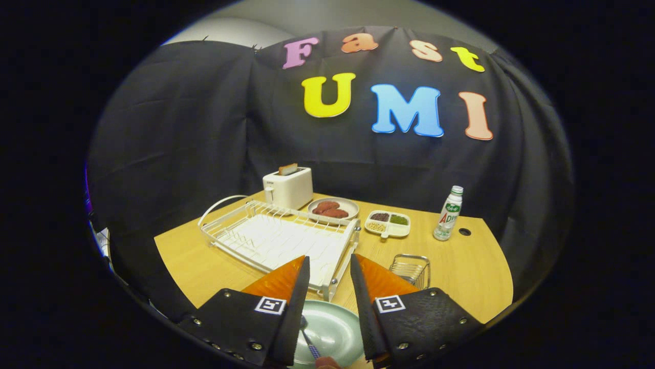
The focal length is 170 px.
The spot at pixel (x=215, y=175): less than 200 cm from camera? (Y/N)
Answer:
Y
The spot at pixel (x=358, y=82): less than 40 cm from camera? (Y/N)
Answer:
N
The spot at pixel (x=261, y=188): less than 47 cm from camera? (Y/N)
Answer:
N
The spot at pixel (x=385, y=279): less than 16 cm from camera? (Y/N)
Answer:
Y
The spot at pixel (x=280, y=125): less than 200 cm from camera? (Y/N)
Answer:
Y
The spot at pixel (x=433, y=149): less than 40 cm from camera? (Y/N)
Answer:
N
